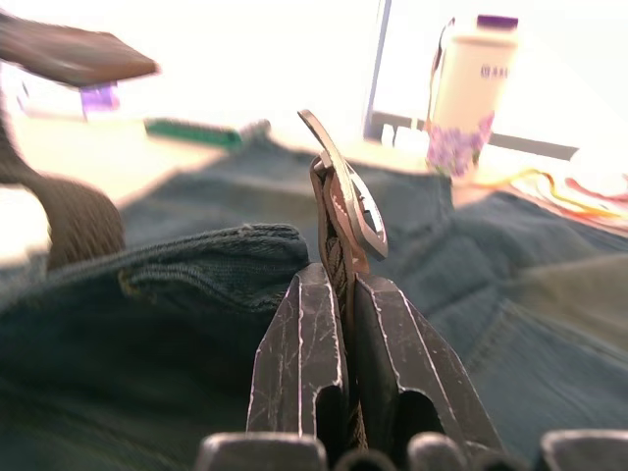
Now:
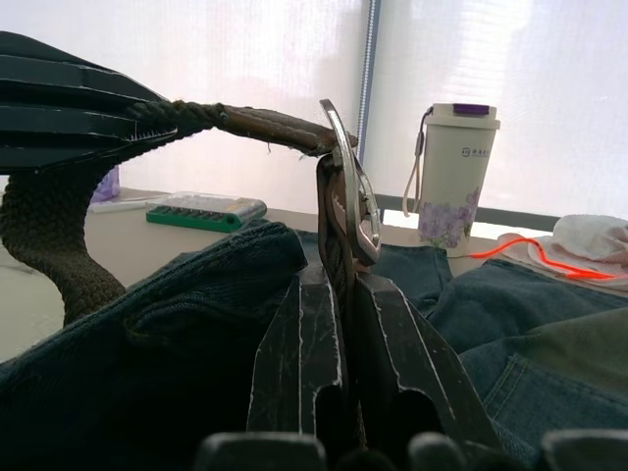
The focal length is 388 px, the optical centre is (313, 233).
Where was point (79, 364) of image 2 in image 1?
on the gripper
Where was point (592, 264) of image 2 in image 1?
[603, 201]
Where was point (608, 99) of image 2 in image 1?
out of view
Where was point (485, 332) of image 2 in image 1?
[473, 269]
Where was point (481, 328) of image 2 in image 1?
[470, 265]
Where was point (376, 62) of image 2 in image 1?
out of view
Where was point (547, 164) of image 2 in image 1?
[577, 87]
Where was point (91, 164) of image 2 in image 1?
moved
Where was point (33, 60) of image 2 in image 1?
out of view
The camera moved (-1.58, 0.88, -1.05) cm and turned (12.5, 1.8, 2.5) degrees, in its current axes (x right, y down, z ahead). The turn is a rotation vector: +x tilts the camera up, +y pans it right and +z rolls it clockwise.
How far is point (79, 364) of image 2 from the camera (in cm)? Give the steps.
Same point in image 1: it moves with the camera, so can't triangulate
Depth by eye ≈ 8.5 cm
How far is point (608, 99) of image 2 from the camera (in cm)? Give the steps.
Same point in image 1: out of view, so can't triangulate
Depth by eye ≈ 67.4 cm
